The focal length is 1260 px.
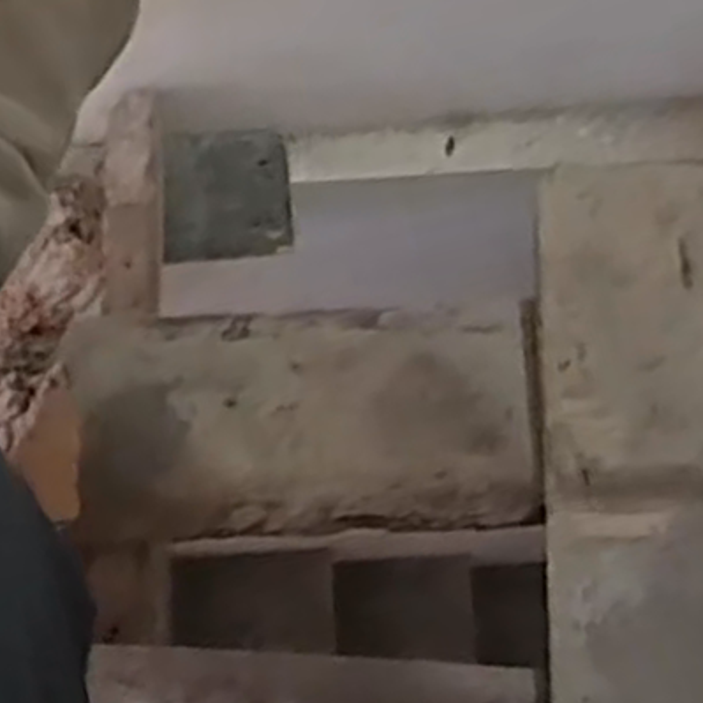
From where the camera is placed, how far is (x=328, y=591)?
2347mm

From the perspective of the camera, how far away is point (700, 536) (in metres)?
0.712

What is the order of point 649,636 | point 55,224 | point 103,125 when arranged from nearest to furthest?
point 55,224 < point 649,636 < point 103,125

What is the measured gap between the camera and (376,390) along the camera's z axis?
75.5 centimetres

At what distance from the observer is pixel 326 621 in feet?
7.727

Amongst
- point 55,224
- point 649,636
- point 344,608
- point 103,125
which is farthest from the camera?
point 344,608

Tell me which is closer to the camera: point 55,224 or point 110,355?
point 55,224

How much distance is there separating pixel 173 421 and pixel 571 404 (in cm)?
23.3

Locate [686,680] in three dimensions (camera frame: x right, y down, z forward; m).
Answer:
(0.184, 0.181, 0.693)

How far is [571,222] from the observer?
2.504 feet

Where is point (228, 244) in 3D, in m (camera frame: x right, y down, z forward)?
(-0.086, -0.075, 0.884)

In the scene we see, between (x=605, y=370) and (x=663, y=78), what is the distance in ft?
0.689

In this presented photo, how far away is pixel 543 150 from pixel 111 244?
31.3 cm

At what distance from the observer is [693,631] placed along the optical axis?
2.293ft

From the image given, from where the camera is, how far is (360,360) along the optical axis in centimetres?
76.2

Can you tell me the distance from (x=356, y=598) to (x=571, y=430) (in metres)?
1.690

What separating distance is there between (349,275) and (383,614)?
4.803 ft

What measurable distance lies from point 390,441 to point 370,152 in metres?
0.243

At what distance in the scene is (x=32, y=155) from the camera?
354 millimetres

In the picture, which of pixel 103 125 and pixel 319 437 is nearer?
pixel 319 437

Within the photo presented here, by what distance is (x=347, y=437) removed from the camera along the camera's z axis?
74.5 centimetres

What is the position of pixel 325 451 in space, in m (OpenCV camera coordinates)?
(-0.016, 0.059, 0.742)
